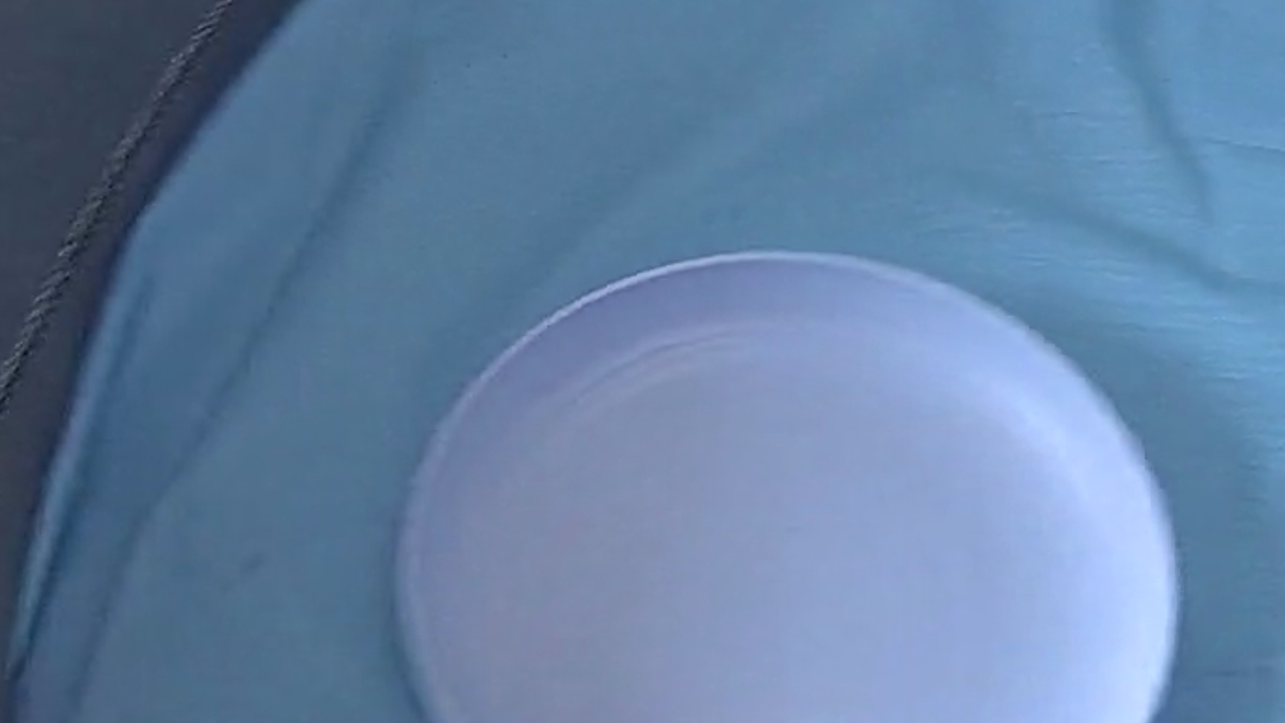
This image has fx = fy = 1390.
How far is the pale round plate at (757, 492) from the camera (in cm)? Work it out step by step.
True span ≈ 20.0 cm
Edge pixels: (400, 548), (1171, 542)
Apparent span = √((1171 - 400)² + (548 - 542)²) = 771 px
Distance from the camera = focal length · true span / apparent span = 1390 · 20.0 / 771 = 36.1 cm
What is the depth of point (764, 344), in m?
0.404
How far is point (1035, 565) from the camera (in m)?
0.372
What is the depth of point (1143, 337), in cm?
43.0
